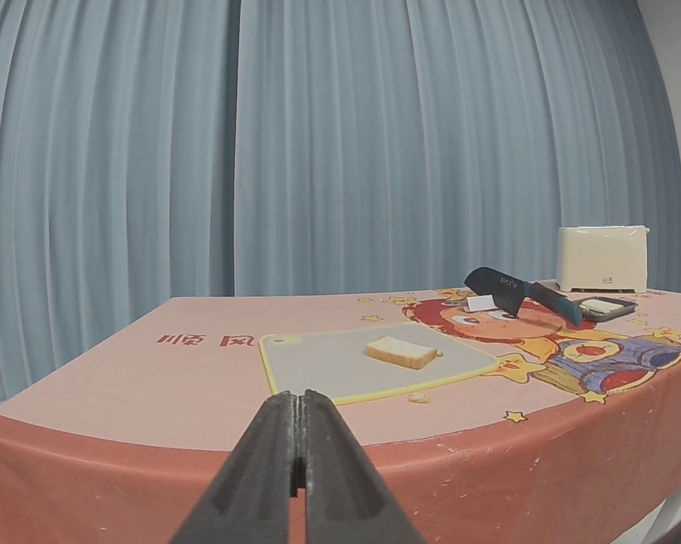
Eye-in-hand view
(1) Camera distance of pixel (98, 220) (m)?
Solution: 1.093m
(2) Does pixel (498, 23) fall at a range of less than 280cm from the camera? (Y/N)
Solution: Y
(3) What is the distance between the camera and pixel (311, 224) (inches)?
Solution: 50.0in
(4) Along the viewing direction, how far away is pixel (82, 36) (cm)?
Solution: 93.1cm
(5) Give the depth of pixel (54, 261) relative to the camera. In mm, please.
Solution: 1055mm
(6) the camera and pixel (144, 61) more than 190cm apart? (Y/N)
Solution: N
